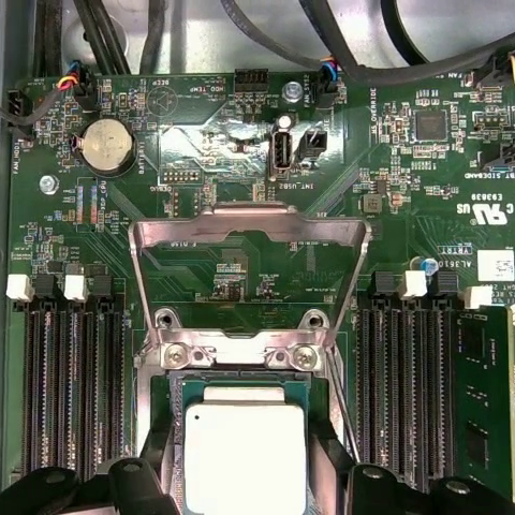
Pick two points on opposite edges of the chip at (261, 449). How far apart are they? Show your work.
Physical size ≈ 4.2 cm
Edges: (184, 449), (306, 449)
Apparent size = 306 − 184 = 122 px
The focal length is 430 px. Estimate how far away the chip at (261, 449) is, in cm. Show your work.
Distance from the camera = focal length × physical size / apparent size = 430 × 4.2 / 122 = 14.8 cm
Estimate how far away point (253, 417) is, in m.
0.146
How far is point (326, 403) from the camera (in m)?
0.155
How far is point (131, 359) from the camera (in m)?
0.159
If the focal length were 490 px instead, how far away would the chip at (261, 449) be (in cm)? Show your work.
Distance from the camera = focal length × physical size / apparent size = 490 × 4.2 / 122 = 16.9 cm
